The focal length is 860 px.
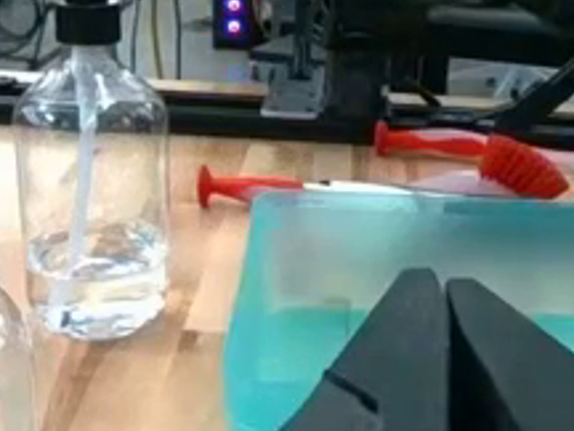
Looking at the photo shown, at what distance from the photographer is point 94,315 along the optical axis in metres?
0.369

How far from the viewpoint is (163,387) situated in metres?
0.331

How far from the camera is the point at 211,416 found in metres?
0.321

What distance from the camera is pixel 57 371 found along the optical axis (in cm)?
34.1

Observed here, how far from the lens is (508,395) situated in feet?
0.241

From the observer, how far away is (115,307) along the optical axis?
0.374 m
